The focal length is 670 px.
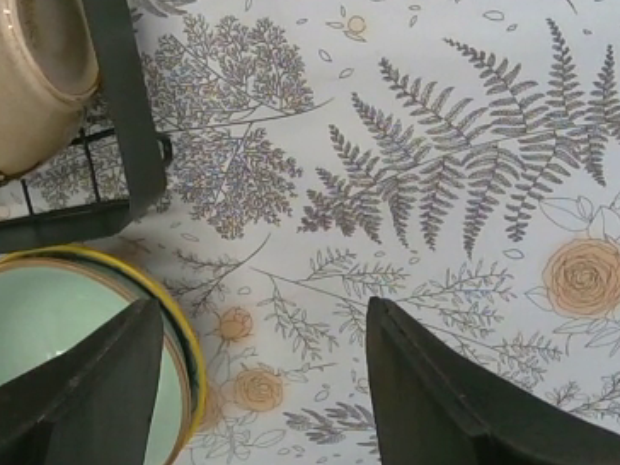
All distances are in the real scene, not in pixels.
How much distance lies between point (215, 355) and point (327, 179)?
11.4 cm

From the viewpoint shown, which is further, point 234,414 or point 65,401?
point 234,414

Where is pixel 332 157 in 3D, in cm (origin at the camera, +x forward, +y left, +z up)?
(31.6, -1.0, 3.5)

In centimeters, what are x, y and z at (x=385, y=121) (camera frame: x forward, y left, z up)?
(30.9, -3.4, 5.1)

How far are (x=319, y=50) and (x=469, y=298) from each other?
0.139 meters

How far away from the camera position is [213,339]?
13.89 inches

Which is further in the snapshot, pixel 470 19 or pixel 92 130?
pixel 92 130

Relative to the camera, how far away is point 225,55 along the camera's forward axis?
0.306m

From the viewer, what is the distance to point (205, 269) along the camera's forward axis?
34.1cm

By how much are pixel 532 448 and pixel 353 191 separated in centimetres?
25.5

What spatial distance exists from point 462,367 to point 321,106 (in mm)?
222

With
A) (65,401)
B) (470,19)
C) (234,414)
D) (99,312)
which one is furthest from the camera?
(234,414)

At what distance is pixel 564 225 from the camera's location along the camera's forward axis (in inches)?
12.43

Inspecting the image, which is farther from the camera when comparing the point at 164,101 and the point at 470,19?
the point at 164,101

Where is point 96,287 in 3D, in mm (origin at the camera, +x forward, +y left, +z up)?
(303, 98, -25)

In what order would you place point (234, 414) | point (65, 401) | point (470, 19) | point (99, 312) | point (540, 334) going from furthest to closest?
point (234, 414), point (540, 334), point (99, 312), point (470, 19), point (65, 401)

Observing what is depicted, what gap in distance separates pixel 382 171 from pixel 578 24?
4.06 inches

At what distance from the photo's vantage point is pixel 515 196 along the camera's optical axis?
314 mm

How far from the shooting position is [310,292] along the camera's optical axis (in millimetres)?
339

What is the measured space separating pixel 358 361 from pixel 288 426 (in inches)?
2.20

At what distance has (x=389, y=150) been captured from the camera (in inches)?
12.32

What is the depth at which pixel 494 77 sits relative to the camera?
0.979 ft

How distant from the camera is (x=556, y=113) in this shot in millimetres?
301
